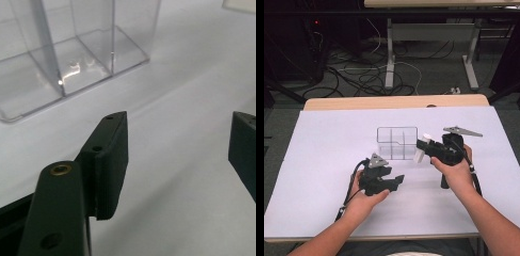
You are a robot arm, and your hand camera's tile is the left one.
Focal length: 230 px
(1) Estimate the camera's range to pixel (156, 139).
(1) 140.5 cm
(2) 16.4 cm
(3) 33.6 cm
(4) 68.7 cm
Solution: (2)
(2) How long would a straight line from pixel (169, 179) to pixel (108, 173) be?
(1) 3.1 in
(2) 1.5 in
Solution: (1)
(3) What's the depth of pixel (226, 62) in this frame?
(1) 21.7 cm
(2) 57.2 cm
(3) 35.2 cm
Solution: (1)
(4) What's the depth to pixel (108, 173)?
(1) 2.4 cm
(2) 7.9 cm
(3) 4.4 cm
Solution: (2)
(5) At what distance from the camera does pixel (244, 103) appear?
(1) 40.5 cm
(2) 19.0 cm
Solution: (2)
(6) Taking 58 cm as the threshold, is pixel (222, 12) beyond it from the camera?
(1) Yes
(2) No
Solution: (2)
